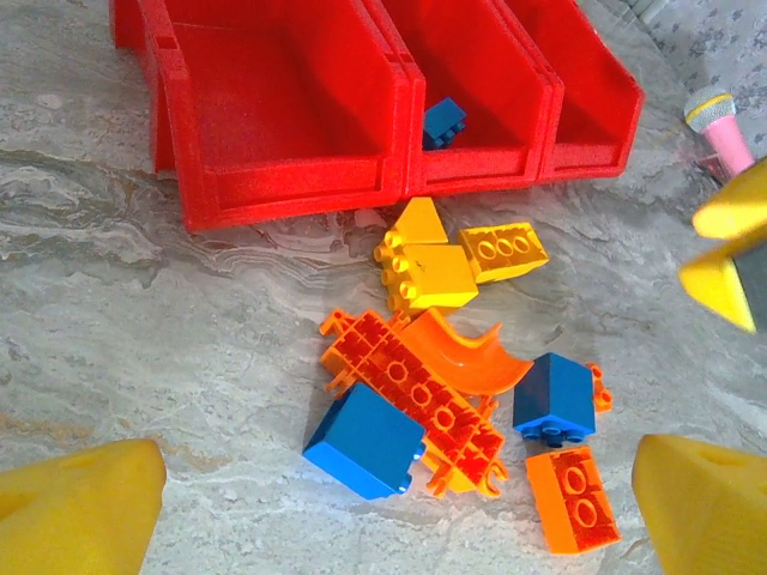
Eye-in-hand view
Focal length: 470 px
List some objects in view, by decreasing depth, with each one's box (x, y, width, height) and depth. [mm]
1. pink toy microphone: [684, 86, 71, 91]; 566 mm
2. red plastic bin: [496, 0, 148, 182]; 408 mm
3. red plastic bin: [364, 0, 190, 196]; 355 mm
4. blue toy block: [423, 98, 43, 53]; 322 mm
5. yellow toy block: [458, 223, 91, 61]; 308 mm
6. orange toy block: [586, 363, 28, 50]; 298 mm
7. red plastic bin: [111, 0, 312, 230]; 296 mm
8. yellow toy block: [375, 198, 73, 63]; 269 mm
9. orange curved toy piece: [399, 308, 134, 87]; 267 mm
10. yellow toy block: [375, 244, 103, 71]; 250 mm
11. blue toy block: [513, 353, 83, 94]; 250 mm
12. orange toy block: [526, 447, 95, 108]; 242 mm
13. orange toy block: [320, 309, 188, 188]; 223 mm
14. blue toy block: [303, 382, 122, 118]; 196 mm

